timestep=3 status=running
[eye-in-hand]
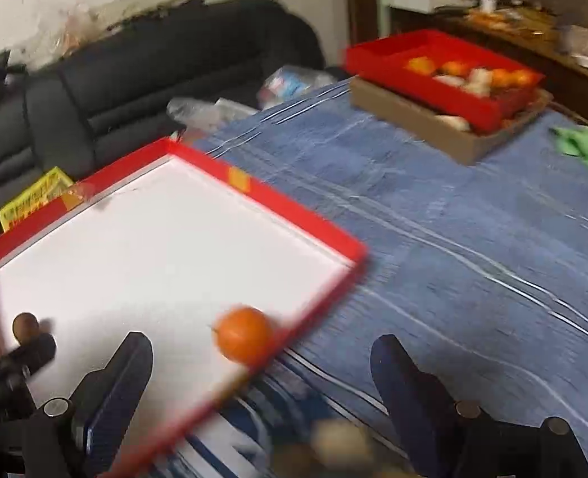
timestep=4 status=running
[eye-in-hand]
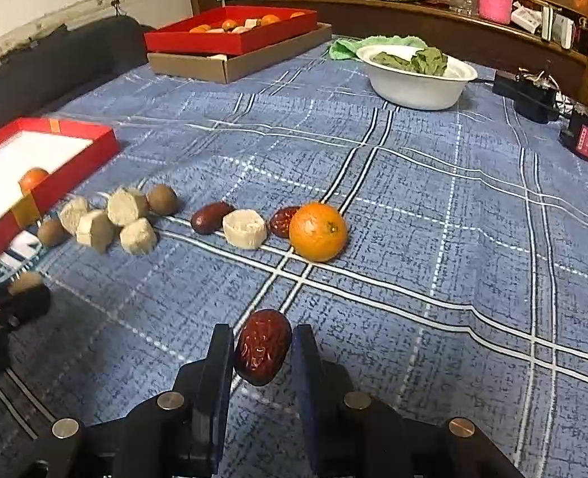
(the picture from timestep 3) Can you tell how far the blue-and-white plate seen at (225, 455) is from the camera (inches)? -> Approximately 6.3 inches.
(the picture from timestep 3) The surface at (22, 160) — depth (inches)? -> It's about 32.4 inches away.
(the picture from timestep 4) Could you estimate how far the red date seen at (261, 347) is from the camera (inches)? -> Approximately 4.3 inches.
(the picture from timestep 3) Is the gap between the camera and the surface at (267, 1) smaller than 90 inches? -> Yep
